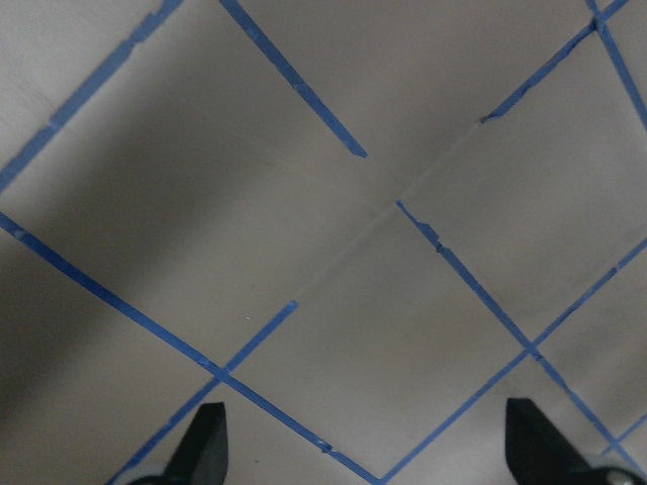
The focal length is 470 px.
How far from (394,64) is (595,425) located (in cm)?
54.1

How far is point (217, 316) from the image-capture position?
434 millimetres

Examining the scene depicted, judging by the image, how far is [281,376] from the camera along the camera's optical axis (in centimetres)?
47.4

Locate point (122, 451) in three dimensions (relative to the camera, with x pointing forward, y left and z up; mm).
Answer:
(459, 200, -203)

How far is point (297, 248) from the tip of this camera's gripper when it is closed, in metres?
0.277

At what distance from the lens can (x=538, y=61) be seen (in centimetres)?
42.0

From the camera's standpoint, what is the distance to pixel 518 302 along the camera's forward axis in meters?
0.513

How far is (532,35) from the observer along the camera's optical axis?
41.0 cm

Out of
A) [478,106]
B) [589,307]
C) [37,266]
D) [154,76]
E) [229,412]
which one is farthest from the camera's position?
[589,307]

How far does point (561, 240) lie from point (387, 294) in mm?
198

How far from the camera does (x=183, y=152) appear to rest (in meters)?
0.376

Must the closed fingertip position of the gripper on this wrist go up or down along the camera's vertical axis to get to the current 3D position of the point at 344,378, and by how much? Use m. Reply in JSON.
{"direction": "down", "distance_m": 0.084}

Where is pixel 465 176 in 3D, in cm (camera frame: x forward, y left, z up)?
(44.4, -13.2, 6.5)

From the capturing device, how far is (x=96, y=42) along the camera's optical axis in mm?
335

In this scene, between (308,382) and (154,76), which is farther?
(308,382)

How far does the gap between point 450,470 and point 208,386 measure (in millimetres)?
327

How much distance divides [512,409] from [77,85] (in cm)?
35.3

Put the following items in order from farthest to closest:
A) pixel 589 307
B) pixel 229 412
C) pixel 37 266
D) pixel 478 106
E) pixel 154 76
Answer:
pixel 589 307, pixel 229 412, pixel 478 106, pixel 37 266, pixel 154 76

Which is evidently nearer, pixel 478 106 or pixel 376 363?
pixel 478 106

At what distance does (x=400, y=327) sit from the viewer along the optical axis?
0.488 meters

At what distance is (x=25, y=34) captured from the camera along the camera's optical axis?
0.323m

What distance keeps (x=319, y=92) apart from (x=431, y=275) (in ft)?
0.693

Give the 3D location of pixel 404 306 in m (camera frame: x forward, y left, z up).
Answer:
(0.480, -0.080, -0.064)

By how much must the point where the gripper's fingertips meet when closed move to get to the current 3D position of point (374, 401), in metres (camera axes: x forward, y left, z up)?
(0.354, -0.040, -0.115)

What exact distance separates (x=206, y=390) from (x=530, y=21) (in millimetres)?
450

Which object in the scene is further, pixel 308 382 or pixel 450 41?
pixel 308 382

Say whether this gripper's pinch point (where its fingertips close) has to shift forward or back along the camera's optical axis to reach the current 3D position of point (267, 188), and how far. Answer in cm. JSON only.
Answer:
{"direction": "forward", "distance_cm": 24.2}
